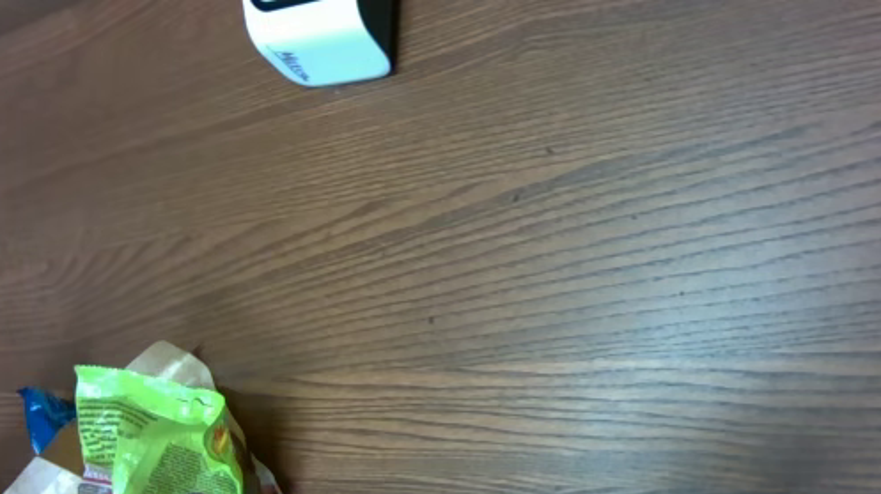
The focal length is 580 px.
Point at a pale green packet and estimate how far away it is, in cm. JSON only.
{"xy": [156, 443], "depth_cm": 35.4}
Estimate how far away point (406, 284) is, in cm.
39.1
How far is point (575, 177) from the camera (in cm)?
35.3
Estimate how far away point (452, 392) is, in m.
0.371
